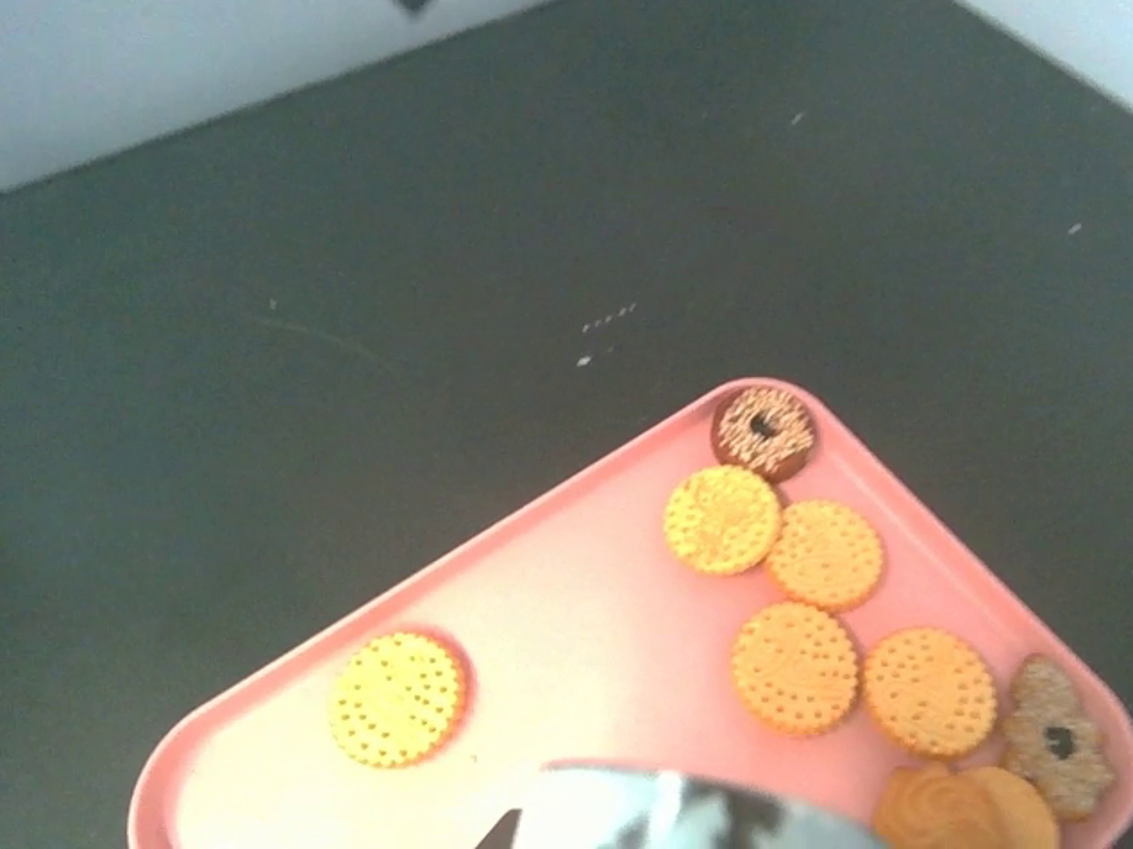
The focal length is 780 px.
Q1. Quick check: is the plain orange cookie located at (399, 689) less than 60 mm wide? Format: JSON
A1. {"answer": true}

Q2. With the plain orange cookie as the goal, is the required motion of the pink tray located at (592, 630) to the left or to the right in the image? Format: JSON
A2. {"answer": "left"}

